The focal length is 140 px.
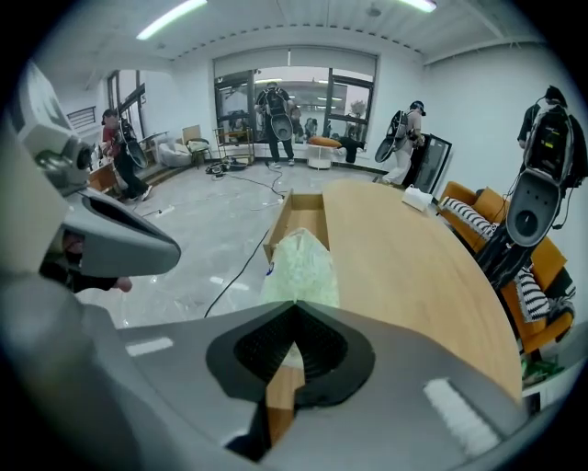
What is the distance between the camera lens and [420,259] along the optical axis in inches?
9.84

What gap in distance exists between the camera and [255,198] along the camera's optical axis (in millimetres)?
1422

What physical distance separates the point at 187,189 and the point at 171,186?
654mm

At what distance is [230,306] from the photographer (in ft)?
1.888

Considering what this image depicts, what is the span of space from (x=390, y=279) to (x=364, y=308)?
86 millimetres

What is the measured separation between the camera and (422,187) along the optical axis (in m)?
1.726

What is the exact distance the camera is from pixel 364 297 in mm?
191

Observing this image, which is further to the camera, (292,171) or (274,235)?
(292,171)

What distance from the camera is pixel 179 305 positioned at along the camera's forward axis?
539 millimetres

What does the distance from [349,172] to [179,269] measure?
2.790 meters

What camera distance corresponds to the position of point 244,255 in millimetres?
824

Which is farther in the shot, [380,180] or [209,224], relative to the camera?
[380,180]

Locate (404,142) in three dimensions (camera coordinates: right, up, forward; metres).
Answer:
(1.512, 1.282, 1.437)

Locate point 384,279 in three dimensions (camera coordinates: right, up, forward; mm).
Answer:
(156, -79, 216)

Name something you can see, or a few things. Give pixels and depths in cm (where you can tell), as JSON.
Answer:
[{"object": "bag", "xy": [299, 265]}, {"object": "small white box", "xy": [418, 199], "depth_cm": 43.1}]

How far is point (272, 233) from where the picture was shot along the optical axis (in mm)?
363

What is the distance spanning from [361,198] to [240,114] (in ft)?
11.778

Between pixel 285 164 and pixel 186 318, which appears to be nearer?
pixel 186 318
